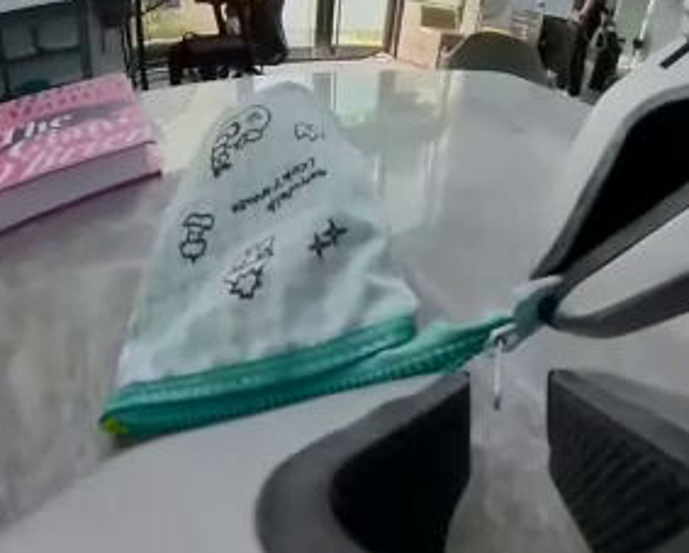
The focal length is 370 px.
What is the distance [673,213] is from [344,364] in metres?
0.126

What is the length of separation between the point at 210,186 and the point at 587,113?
586 millimetres

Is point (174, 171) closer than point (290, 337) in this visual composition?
No

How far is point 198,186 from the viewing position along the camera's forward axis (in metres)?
0.194

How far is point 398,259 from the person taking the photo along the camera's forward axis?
0.230m

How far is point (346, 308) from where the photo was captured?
0.145 metres

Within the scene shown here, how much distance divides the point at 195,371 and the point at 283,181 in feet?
0.287

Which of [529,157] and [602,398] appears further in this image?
[529,157]

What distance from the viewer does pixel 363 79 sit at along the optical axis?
1.700 feet

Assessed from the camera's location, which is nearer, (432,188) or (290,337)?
(290,337)

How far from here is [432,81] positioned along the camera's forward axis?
0.539 m

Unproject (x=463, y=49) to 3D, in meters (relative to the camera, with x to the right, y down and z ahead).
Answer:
(0.355, -0.772, 1.056)

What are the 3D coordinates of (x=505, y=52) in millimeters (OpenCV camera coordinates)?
(491, -757, 1000)

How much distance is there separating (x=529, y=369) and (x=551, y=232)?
8.3 cm

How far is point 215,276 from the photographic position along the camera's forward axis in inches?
6.73

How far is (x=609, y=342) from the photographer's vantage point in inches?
6.64

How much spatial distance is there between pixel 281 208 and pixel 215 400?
0.082 metres

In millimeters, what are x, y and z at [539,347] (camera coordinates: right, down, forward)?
(97, 41, 175)

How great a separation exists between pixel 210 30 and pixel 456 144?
2888 mm

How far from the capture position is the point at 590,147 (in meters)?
0.106

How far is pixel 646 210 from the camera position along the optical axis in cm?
9.9

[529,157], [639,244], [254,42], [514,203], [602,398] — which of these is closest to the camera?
[602,398]

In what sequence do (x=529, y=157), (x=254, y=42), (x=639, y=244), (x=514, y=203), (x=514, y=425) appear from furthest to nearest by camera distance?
1. (x=254, y=42)
2. (x=529, y=157)
3. (x=514, y=203)
4. (x=514, y=425)
5. (x=639, y=244)
